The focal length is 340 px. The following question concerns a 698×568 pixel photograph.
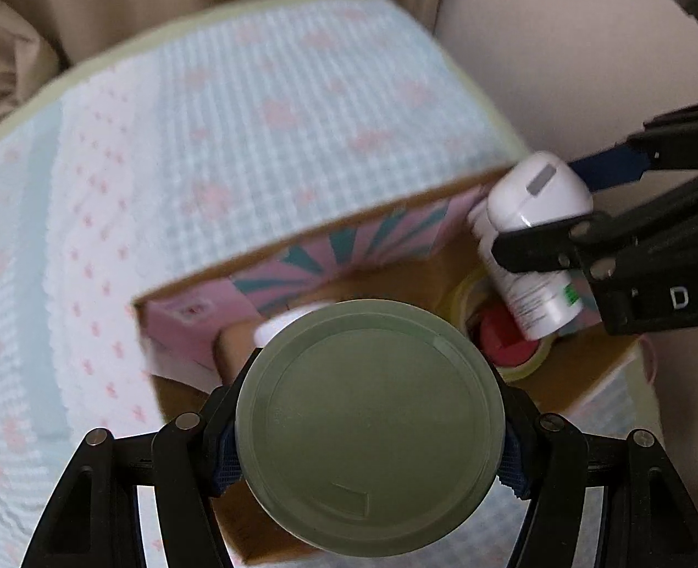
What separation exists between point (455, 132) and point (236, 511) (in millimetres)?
388

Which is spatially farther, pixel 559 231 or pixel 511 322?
pixel 511 322

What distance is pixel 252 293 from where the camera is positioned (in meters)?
0.213

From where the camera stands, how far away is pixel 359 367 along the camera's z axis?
0.080 metres

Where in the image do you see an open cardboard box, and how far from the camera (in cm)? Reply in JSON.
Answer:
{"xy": [315, 231], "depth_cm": 18.8}

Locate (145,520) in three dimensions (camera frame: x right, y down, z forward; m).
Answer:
(-0.178, 0.202, 0.195)

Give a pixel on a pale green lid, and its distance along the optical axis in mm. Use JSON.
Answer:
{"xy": [367, 427], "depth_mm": 75}

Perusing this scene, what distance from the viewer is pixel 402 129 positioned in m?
0.325

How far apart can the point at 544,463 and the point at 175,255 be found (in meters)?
0.294

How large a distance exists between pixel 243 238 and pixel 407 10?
608mm

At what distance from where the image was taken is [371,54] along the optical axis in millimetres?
365

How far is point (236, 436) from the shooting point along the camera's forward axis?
0.075 metres

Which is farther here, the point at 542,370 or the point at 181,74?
the point at 181,74

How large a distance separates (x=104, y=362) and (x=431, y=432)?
288 millimetres

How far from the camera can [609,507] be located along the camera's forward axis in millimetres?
48

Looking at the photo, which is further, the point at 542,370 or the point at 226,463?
the point at 542,370

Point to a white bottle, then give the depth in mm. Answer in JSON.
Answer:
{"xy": [542, 294], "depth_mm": 182}

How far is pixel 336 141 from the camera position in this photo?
0.313 metres

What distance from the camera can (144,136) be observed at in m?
0.303

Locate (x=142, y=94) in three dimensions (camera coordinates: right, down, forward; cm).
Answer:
(-26.9, -23.6, 32.0)
